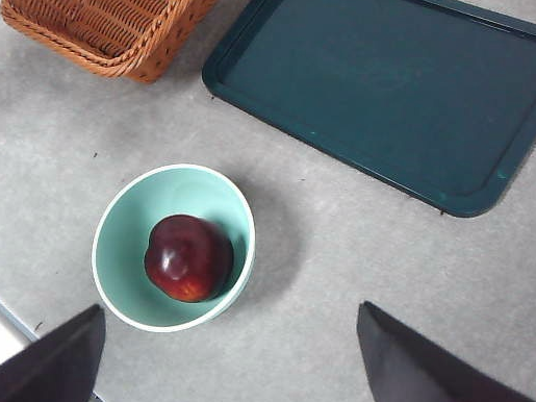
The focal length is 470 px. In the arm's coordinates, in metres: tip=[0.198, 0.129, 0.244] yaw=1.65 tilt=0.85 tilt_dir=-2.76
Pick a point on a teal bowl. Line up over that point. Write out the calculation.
Teal bowl: at (182, 189)
Going straight down, the gripper lands at: (333, 384)
Offset right in the image ≈ -0.100 m
Offset up in the image ≈ 0.140 m
Image right, in the arm's axes = (cos(yaw), sin(yaw)) = (cos(1.65), sin(1.65)) = (-0.079, 0.997)
Image up, in the arm's axes = (-sin(yaw), cos(yaw)) = (-0.997, -0.079)
Move = offset right × image right + offset up × image up = -0.100 × (-0.079, 0.997) + 0.140 × (-0.997, -0.079) = (-0.132, -0.111) m
Goal = tip + move = (0.198, 0.129) + (-0.132, -0.111) = (0.066, 0.018) m
Length of the move = √((-0.132)² + (-0.111)²) = 0.172 m
Lined up already (within 0.02 m)? 0.172 ≥ 0.02, so no
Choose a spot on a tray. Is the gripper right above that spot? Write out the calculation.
Tray: at (423, 88)
Going straight down, the gripper lands at: (333, 384)
Offset right in the image ≈ 0.087 m
Offset up in the image ≈ 0.215 m
Image right, in the arm's axes = (cos(yaw), sin(yaw)) = (cos(1.65), sin(1.65)) = (-0.079, 0.997)
Image up, in the arm's axes = (-sin(yaw), cos(yaw)) = (-0.997, -0.079)
Move = offset right × image right + offset up × image up = 0.087 × (-0.079, 0.997) + 0.215 × (-0.997, -0.079) = (-0.221, 0.070) m
Goal = tip + move = (0.198, 0.129) + (-0.221, 0.070) = (-0.023, 0.199) m
Length of the move = √((-0.221)² + 0.070²) = 0.232 m
Lined up (within 0.02 m)? 0.232 ≥ 0.02, so no
